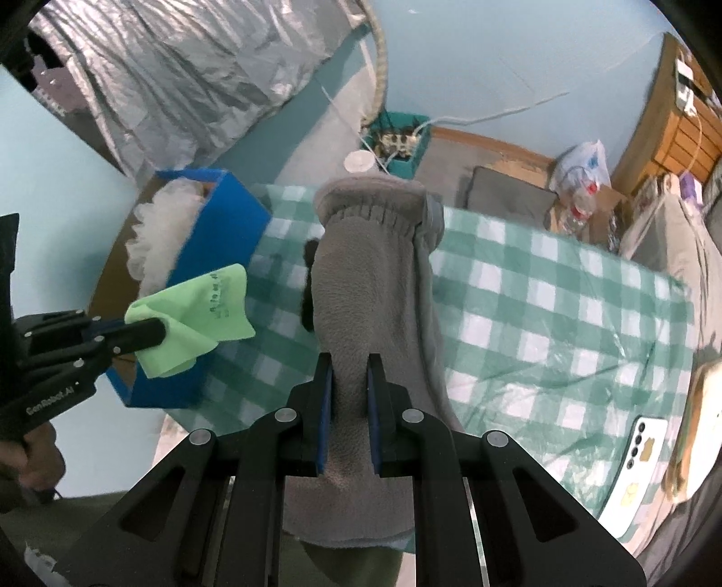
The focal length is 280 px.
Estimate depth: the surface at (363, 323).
12.3 centimetres
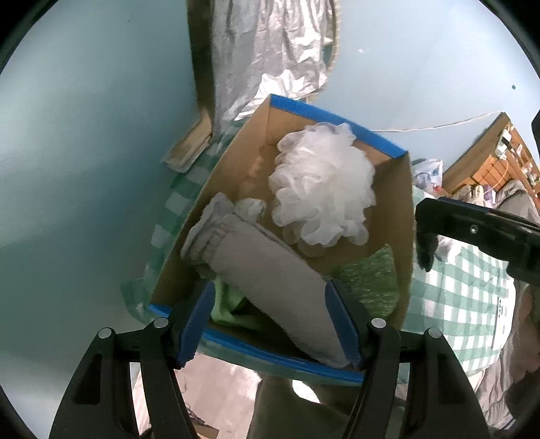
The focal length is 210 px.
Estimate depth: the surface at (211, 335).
14.1 centimetres
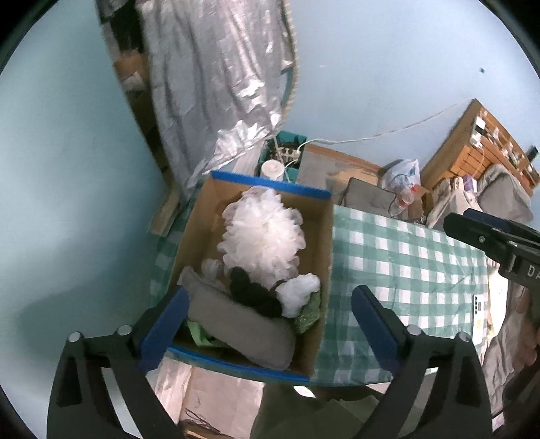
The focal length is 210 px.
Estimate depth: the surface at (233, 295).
29.5 centimetres
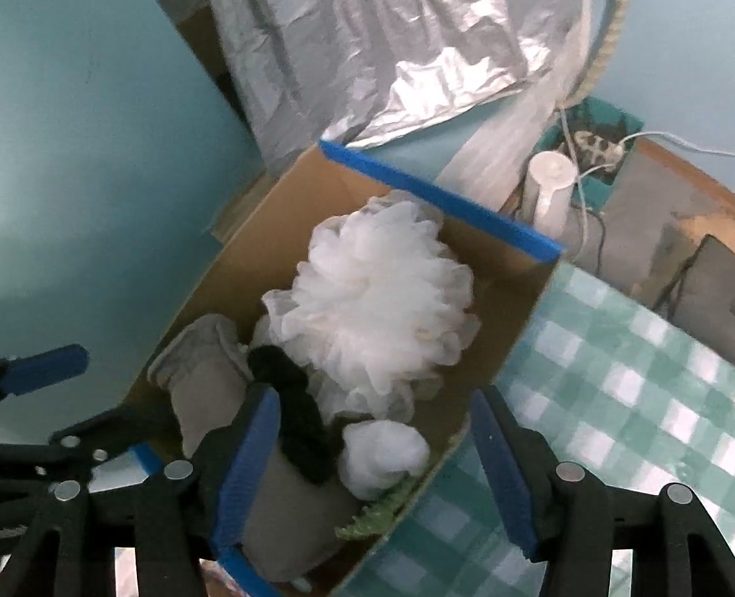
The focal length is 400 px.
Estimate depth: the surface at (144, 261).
37.9 centimetres
